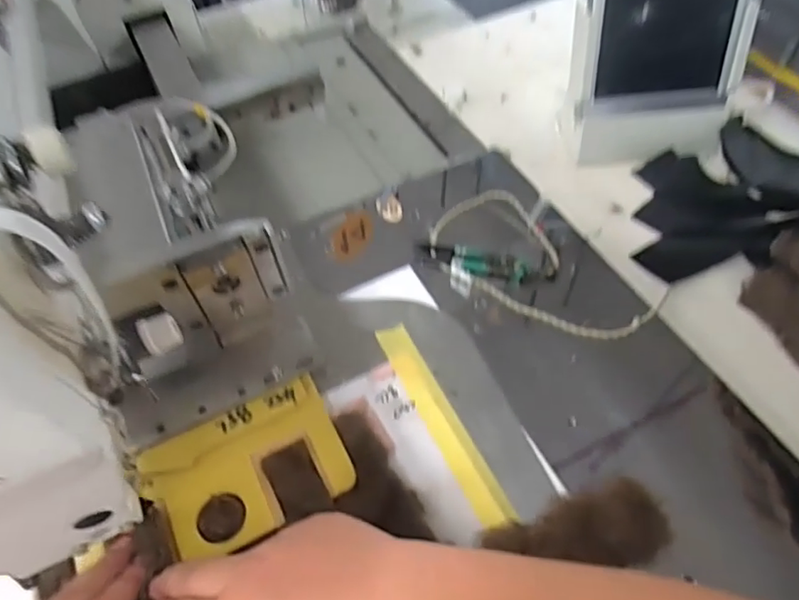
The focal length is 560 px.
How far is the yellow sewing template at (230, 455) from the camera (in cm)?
39.2
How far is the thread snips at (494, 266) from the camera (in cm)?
49.6
